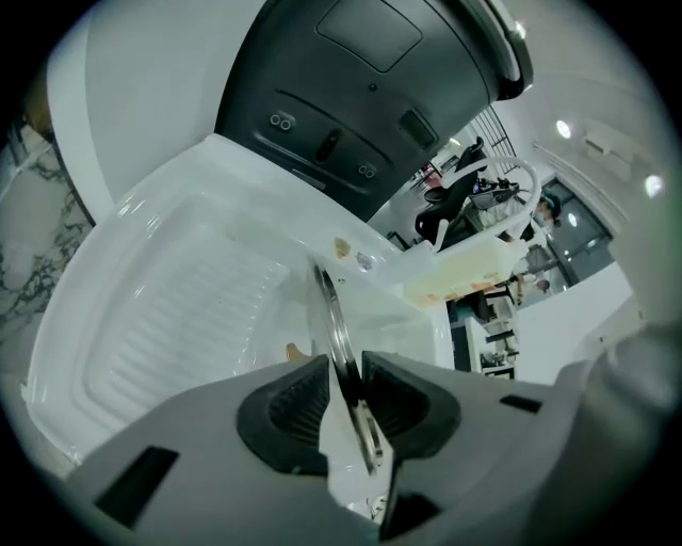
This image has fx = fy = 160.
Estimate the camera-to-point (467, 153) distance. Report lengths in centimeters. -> 73.7 centimeters.
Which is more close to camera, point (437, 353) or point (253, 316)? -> Point (253, 316).
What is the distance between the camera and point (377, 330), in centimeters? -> 44.7 centimeters.
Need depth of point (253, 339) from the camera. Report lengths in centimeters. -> 19.3 centimeters.
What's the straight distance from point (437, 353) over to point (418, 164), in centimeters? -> 49.7 centimeters.
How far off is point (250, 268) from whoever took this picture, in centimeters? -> 23.4 centimeters.
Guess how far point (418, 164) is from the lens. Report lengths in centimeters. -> 35.6 centimeters.
